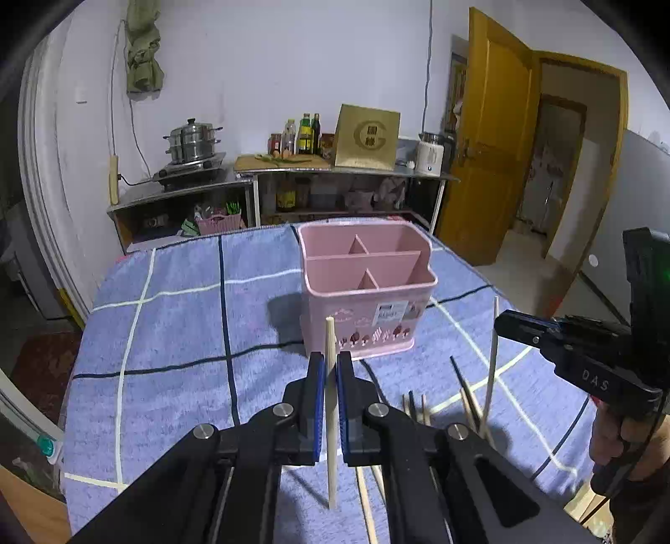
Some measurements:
In this picture, how far from the camera is the surface at (380, 248) in centimetres? Reply in plain English.
The distance between the lens and the surface at (380, 248) is 33.2 cm.
How far does the surface at (391, 376) lie from the point of view of this shot in centimetres? Reply in plain English.
From the viewpoint of this photo, the surface at (391, 376) is 29.6 cm away.
80 cm — is the surface at (271, 329) closer than that to the camera? Write 1 for yes and 0 for no.
1
Kindly provide the distance between the surface at (225, 185) and the surface at (471, 247). Answer in centimetres. Reply in plain English.
The surface at (225, 185) and the surface at (471, 247) are 170.8 cm apart.
